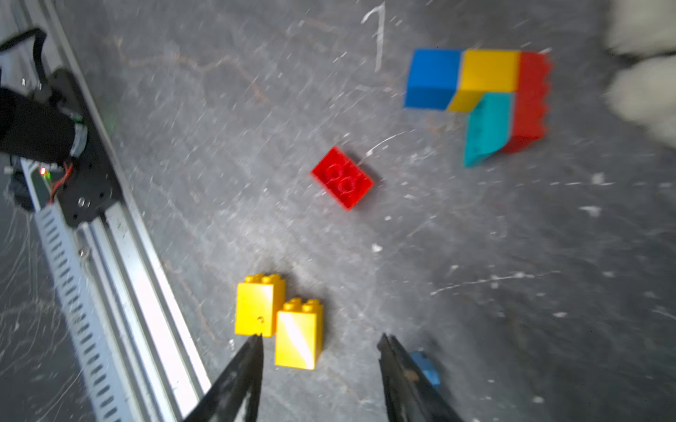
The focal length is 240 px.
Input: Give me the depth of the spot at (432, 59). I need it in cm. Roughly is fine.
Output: 19
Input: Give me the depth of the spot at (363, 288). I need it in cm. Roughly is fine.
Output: 21
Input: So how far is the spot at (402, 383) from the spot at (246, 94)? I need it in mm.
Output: 277
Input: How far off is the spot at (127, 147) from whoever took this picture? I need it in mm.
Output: 282
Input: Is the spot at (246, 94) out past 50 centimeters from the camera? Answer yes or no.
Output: no
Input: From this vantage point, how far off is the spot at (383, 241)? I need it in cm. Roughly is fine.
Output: 21
